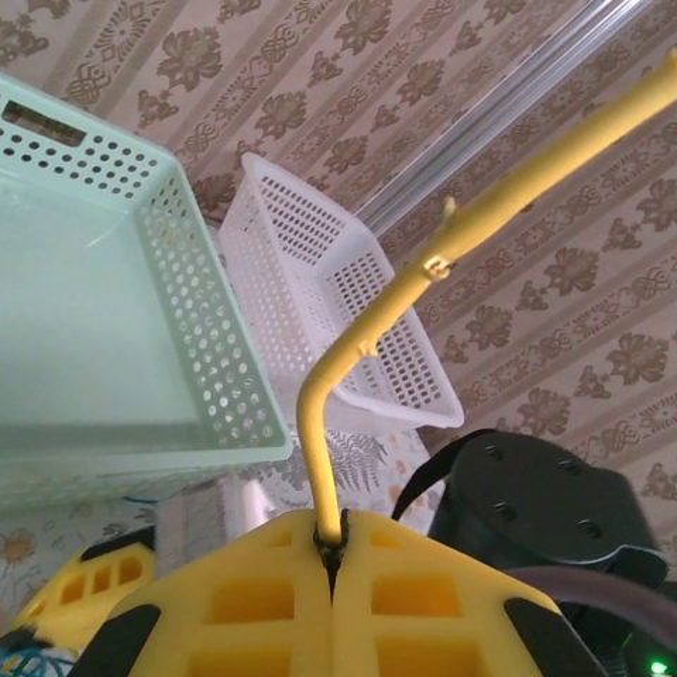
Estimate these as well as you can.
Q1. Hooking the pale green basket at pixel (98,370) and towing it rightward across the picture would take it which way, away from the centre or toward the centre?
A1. Toward the centre

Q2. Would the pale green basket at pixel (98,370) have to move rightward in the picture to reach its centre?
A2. Yes

